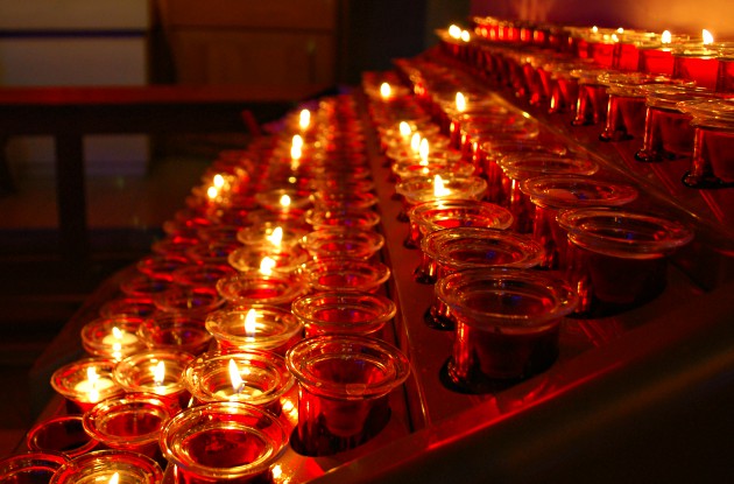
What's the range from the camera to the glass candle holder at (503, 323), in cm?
60.5 centimetres.
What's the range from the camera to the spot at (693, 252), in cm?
67.0 centimetres.
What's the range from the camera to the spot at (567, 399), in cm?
51.0 centimetres.
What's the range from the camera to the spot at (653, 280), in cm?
64.8 centimetres.
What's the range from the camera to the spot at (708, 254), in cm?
65.3 centimetres.
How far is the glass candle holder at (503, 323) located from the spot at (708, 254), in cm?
12.4 centimetres.
